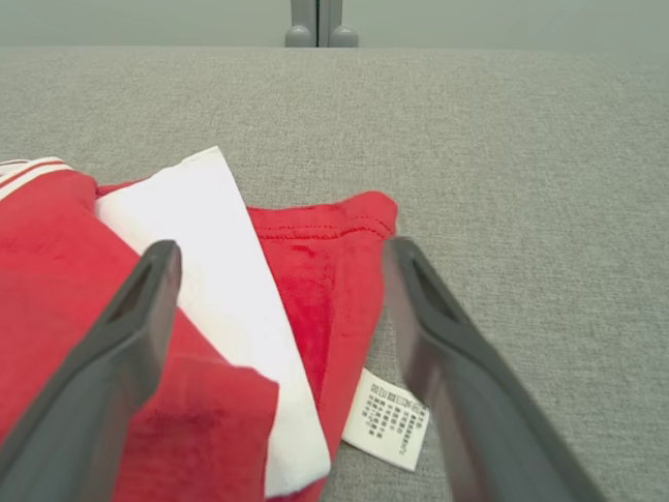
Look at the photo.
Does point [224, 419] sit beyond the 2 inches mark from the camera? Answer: yes
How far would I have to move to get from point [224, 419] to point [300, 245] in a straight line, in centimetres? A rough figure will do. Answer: 11 centimetres
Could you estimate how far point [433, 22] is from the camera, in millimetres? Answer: 724 millimetres
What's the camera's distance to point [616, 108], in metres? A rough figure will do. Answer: 0.34 metres
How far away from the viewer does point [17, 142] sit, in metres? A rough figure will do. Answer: 0.29 metres
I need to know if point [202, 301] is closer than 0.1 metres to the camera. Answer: no
